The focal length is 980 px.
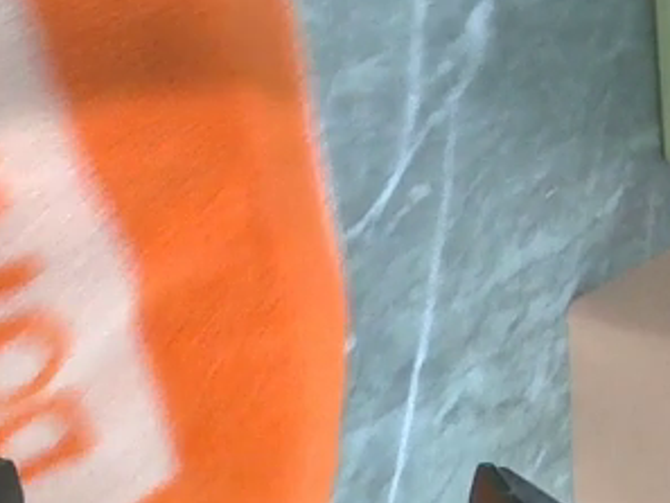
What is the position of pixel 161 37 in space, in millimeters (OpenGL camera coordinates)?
(-38, 46, -217)

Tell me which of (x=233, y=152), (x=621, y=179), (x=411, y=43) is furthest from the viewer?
(x=621, y=179)

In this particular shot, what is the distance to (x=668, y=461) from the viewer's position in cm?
36.7

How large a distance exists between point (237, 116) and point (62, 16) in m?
0.044

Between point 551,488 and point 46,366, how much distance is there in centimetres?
24.9

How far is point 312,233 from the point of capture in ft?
0.856

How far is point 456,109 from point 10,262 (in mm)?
166

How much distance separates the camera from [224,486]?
0.863 feet

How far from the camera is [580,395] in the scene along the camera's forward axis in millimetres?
393

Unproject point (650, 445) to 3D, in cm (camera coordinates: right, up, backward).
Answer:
(12.0, -7.5, -37.3)

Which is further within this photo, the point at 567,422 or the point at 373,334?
the point at 567,422

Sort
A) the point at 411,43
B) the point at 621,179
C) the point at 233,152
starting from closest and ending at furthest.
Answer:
1. the point at 233,152
2. the point at 411,43
3. the point at 621,179

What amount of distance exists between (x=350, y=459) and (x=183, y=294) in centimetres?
10.9

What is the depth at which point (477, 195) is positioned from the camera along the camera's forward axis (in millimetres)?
340

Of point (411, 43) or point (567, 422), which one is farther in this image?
point (567, 422)

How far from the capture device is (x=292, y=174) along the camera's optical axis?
243 millimetres

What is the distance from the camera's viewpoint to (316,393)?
10.78 inches

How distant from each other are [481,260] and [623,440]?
0.328 ft

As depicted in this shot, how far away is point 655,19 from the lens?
386 mm

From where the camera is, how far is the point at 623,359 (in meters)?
0.372

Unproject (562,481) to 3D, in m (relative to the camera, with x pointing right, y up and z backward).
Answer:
(0.095, -0.097, -0.406)
